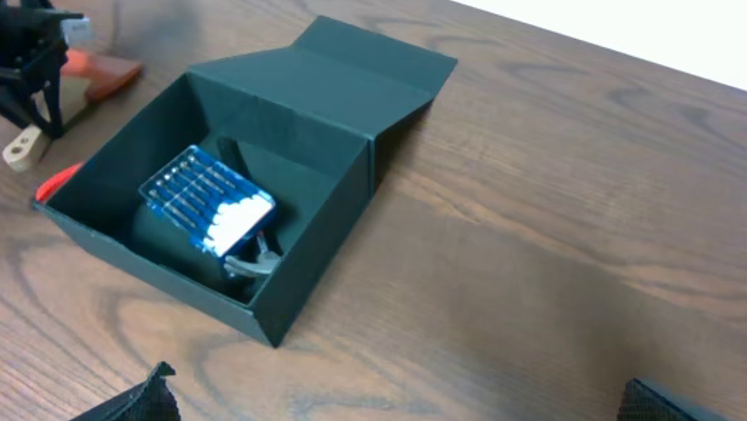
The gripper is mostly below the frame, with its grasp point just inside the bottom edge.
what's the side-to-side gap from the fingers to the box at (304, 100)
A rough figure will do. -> About 0.09 m left, I think.
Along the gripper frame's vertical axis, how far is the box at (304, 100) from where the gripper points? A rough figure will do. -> That's 0.02 m up, gripper frame.
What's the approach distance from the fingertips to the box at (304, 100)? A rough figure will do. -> Roughly 0.38 m ahead of the tips.
